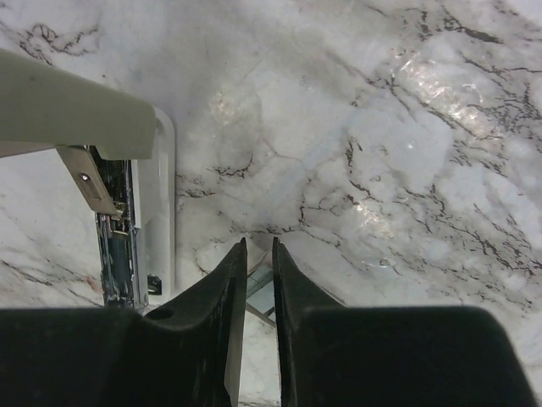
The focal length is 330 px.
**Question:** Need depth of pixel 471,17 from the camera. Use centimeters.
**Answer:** 10.9 centimetres

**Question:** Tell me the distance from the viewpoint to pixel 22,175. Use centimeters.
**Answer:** 16.2 centimetres

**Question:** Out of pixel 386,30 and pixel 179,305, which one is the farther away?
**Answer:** pixel 386,30

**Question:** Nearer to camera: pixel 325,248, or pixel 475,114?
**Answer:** pixel 475,114

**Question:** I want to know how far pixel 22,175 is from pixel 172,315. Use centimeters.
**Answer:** 14.2 centimetres

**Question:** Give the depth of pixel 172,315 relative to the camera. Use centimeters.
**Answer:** 7.0 centimetres

